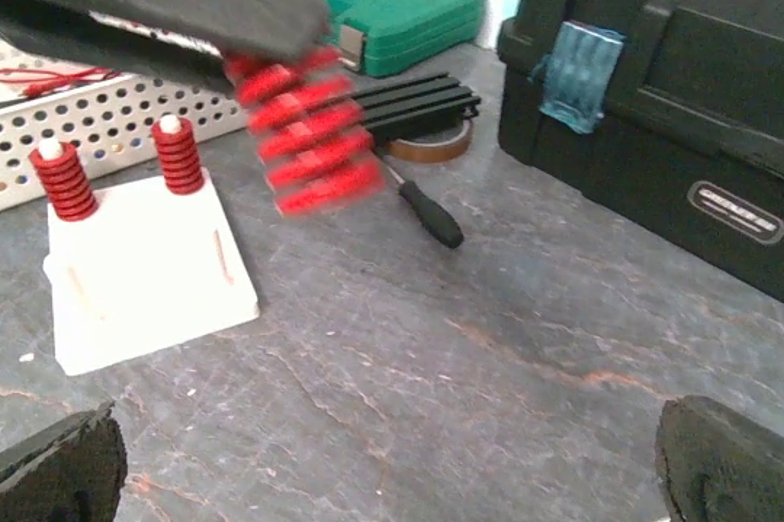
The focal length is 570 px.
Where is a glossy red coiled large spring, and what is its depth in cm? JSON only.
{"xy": [317, 148], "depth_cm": 12.8}
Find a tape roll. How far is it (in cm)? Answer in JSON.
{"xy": [446, 147], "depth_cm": 48.8}
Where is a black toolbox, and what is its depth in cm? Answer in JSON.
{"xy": [671, 86], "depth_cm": 36.1}
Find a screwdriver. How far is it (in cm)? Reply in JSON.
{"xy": [433, 216], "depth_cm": 42.4}
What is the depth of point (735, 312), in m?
0.379
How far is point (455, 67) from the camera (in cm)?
61.9
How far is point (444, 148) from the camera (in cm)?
48.8
